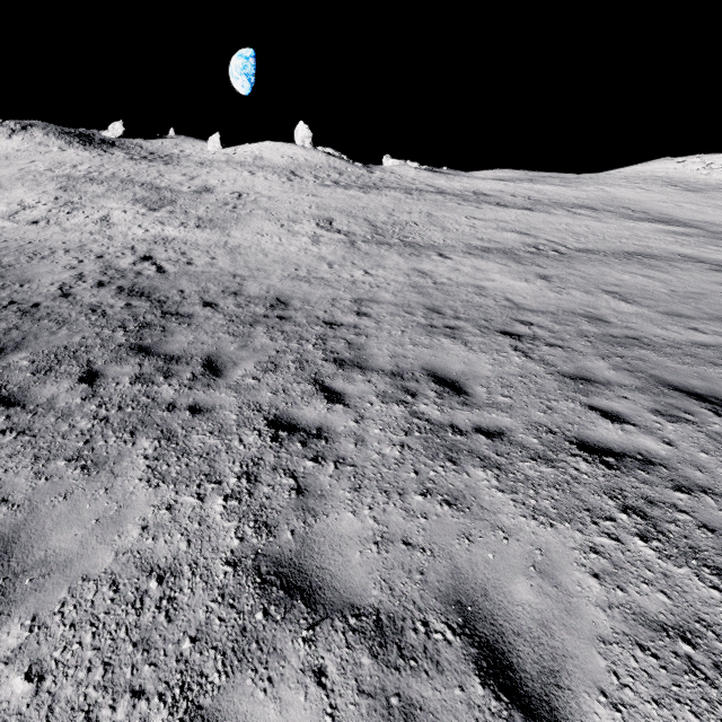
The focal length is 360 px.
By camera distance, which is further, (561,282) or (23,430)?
(561,282)

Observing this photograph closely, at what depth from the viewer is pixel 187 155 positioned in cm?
5072

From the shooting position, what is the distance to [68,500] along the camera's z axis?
373cm

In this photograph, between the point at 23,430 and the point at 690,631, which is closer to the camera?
the point at 690,631

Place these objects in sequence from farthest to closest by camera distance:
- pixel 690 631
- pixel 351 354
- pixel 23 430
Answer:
1. pixel 351 354
2. pixel 23 430
3. pixel 690 631

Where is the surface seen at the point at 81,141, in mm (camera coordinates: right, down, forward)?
(-36787, -28909, 47562)

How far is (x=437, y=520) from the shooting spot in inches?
142

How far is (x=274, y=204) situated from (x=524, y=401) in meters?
23.9

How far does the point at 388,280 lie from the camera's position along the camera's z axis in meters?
12.5

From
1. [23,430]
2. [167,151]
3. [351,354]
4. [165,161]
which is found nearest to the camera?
[23,430]

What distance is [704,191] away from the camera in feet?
124

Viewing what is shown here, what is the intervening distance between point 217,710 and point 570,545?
3.11 m

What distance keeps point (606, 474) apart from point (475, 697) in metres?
2.94

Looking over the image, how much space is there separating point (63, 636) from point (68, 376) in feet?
15.3

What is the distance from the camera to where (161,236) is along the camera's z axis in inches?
712

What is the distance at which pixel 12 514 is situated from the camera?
355 cm

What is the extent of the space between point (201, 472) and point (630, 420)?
19.1 ft

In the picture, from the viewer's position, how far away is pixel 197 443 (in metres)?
4.57

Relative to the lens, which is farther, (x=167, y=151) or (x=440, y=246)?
(x=167, y=151)

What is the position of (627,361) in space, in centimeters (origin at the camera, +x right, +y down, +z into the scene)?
(523, 1, 707)

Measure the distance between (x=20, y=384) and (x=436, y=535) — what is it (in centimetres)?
666

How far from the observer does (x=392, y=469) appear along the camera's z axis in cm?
424

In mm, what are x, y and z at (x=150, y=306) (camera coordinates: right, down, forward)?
(-5487, -1427, 9414)
